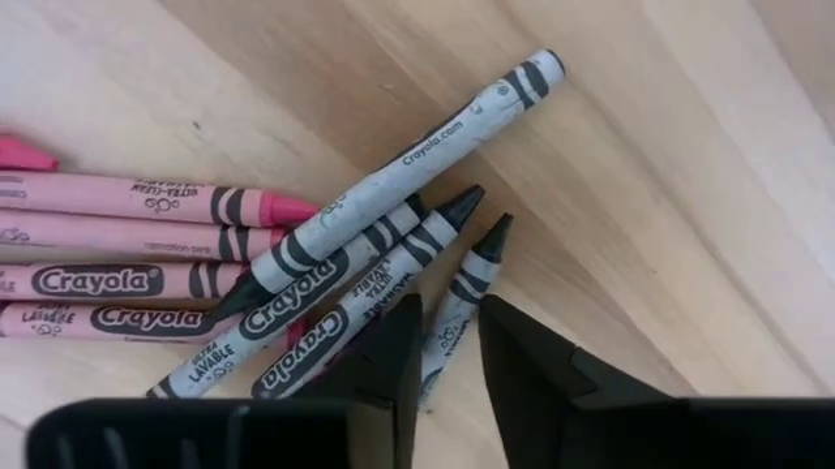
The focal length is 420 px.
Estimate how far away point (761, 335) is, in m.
0.114
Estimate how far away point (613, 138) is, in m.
0.094
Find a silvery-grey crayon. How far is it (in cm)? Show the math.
Pixel: (523, 86)
Opposite edges: (213, 315), (559, 60)
Apparent size = sqrt((559 - 213)^2 + (315 - 60)^2) = 430 px
Actual size ≈ 8.8 cm
Distance from the camera = focal length * actual size / apparent size = 420 * 8.8 / 430 = 8.6 cm
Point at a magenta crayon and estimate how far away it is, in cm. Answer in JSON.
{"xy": [30, 228], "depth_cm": 8.3}
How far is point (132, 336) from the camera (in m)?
0.092
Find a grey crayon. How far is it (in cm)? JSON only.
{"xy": [268, 321], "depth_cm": 8.7}
